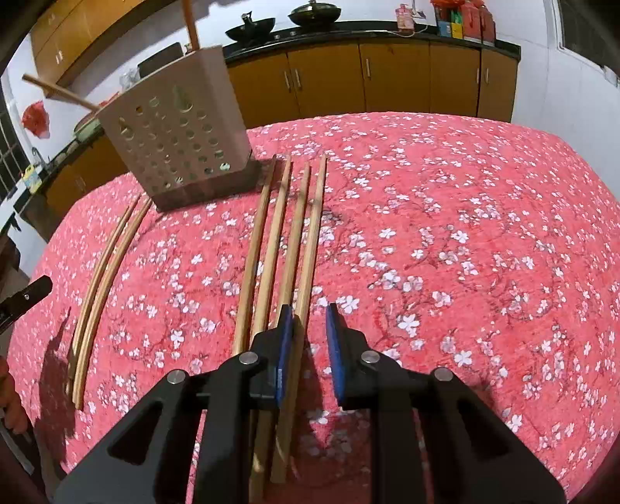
### Which object has the greater depth, pixel (333,132) or the perforated metal holder at (178,132)?
pixel (333,132)

### Find the depth of the red flowered cloth at (446,233). (in inches)
6.1in

### How far into the scene is pixel (344,107), counting from the camera (inches)?
46.5in

